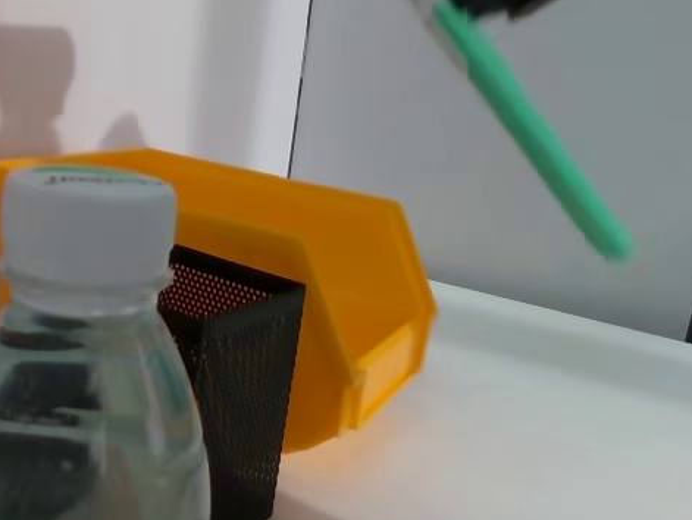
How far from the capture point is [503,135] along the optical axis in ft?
2.67

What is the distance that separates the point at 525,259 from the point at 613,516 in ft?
1.35

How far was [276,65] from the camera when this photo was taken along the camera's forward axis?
0.80m

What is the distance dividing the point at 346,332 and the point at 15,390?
35.3cm

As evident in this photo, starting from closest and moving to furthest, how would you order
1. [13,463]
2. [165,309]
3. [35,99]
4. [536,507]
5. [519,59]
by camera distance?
1. [13,463]
2. [165,309]
3. [536,507]
4. [35,99]
5. [519,59]

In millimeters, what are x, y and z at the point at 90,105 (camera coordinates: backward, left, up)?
(-580, 164, 99)

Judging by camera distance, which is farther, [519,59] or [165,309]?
[519,59]

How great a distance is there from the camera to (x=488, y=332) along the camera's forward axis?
2.322 feet

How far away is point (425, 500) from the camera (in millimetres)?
436

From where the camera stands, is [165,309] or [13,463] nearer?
[13,463]

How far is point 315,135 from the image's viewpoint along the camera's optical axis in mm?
864

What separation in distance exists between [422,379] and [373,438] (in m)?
0.10

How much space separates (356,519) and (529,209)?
0.47 metres

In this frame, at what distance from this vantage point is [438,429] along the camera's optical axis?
51.8 centimetres

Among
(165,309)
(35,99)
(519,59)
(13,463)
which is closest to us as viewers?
(13,463)

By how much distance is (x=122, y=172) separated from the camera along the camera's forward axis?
0.18m

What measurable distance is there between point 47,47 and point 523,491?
14.48 inches

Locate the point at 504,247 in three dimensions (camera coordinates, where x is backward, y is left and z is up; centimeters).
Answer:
(-83.9, -14.9, 1.2)

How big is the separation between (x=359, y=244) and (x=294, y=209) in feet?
0.15

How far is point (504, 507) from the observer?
44.1 centimetres

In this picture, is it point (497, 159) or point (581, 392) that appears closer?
point (581, 392)

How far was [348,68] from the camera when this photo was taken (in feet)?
2.75

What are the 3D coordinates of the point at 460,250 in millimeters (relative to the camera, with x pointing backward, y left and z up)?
(-852, -110, 9)
